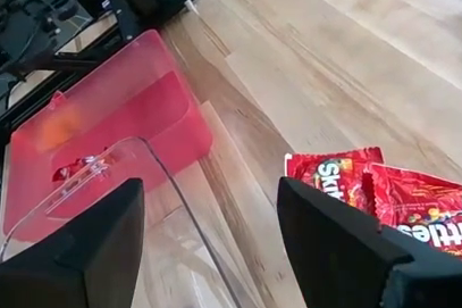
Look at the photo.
Which way, leftward or rightward in the camera's view, must the red candy packet near (332, 171) be slid to knock into the red foil packet near (453, 218)? rightward
Which of the red foil packet near (453, 218) or the red candy packet near (332, 171) survives longer if the picture is cropped downward from its top? the red foil packet
If I rotate the picture 90 degrees clockwise, is the gripper above or below the red foil packet near (453, 218)? above
